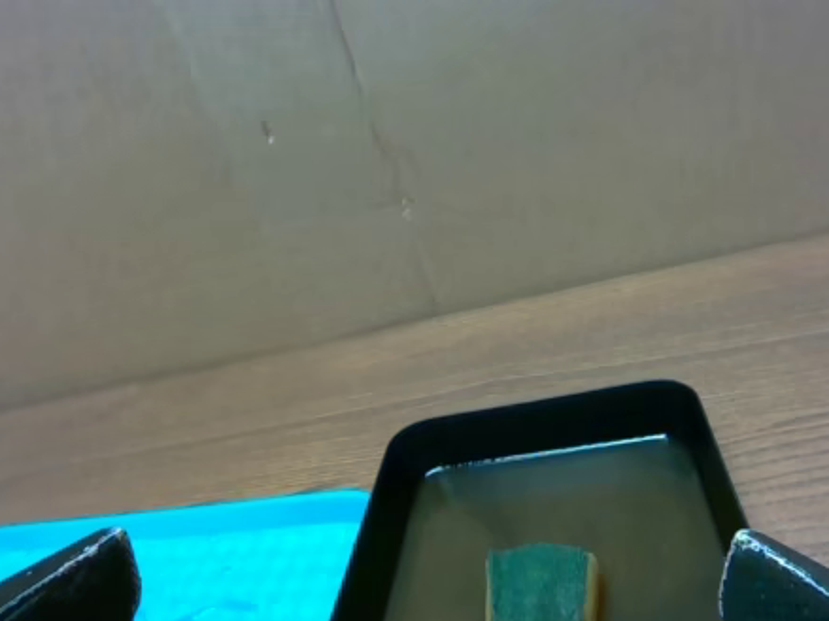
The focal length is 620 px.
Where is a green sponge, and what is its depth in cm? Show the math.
Pixel: (542, 576)
Opposite edges: (486, 610), (595, 613)
Size in pixels = √((595 − 486)² + (613 − 610)²) = 109 px
True size ≈ 4.7 cm
Distance from the camera = focal length × true size ÷ size in pixels = 620 × 4.7 ÷ 109 = 26.7 cm
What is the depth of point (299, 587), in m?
0.356
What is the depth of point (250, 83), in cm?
56.4
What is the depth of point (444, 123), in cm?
56.0
